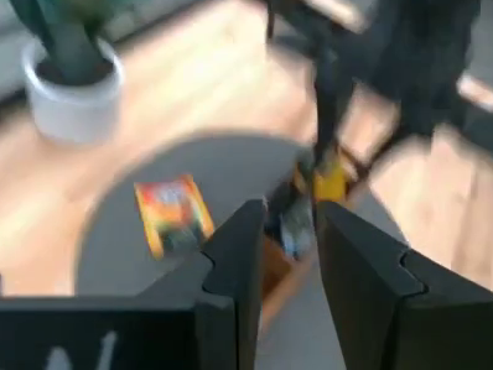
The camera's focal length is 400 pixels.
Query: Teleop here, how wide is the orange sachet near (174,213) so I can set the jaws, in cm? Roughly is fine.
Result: ~7 cm
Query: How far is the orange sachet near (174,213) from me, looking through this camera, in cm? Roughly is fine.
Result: ~42 cm
